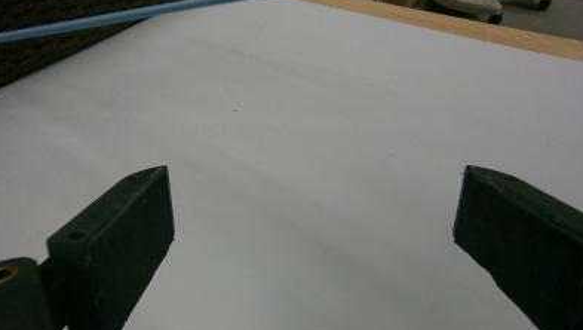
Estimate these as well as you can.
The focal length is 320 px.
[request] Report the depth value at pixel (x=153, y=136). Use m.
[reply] 0.283
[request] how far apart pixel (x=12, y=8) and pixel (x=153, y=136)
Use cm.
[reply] 22.8
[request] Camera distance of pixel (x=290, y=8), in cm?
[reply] 45.1
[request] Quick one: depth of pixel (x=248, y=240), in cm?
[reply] 21.0
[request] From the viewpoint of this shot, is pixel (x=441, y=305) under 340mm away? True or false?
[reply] True.
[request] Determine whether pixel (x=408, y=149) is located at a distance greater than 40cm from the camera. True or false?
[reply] False.
